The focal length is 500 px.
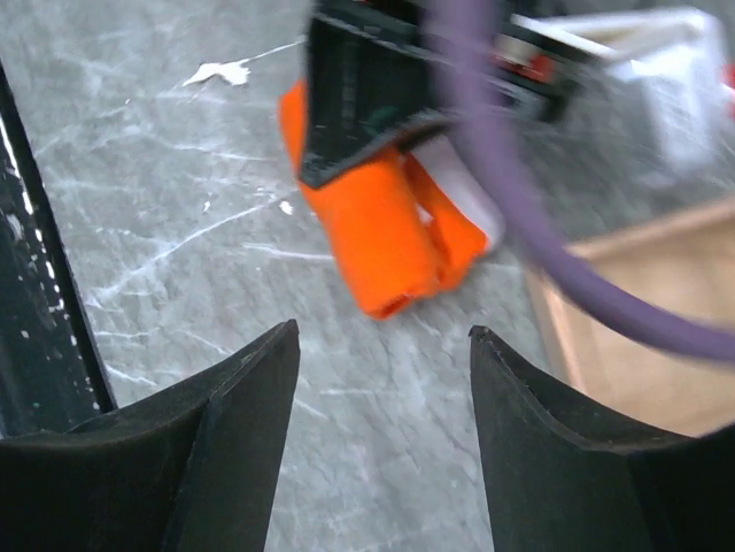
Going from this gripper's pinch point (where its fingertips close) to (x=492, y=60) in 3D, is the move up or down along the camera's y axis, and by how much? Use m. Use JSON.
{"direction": "up", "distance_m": 0.089}

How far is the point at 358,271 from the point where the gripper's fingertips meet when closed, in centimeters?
9.0

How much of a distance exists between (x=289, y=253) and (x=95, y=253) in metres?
0.115

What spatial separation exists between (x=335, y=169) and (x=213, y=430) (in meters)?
0.168

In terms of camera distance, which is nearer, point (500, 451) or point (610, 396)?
point (500, 451)

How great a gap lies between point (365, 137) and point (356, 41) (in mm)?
38

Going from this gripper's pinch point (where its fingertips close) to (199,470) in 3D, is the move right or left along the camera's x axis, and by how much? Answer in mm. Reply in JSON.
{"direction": "left", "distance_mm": 30}

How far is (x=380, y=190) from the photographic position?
0.758ft

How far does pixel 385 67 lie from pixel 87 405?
0.258 meters

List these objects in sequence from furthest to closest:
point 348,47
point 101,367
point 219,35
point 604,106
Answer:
1. point 101,367
2. point 219,35
3. point 604,106
4. point 348,47

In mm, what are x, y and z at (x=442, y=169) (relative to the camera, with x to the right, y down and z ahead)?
(40, -56, 260)

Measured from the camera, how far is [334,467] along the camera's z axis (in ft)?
0.952

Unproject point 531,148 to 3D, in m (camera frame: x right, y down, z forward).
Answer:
(0.089, -0.069, 0.264)

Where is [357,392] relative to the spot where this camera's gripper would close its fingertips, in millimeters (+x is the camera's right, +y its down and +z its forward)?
(-10, 48, 136)

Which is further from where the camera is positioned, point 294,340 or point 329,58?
point 329,58

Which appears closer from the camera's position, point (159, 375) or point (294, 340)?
point (294, 340)

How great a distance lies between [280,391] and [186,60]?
0.232 m

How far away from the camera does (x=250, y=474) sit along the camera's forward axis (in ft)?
0.339

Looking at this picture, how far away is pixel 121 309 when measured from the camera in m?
0.300

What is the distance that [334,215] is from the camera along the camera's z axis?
0.789 feet

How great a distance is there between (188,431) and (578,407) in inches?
2.45

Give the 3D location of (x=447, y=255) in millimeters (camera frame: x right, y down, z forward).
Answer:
(42, -10, 256)

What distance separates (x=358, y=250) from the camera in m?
0.234

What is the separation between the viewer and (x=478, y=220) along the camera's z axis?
0.256 metres

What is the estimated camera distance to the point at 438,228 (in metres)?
0.257

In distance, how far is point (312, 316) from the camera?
28.6cm

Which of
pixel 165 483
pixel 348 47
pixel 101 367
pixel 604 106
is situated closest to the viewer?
pixel 165 483
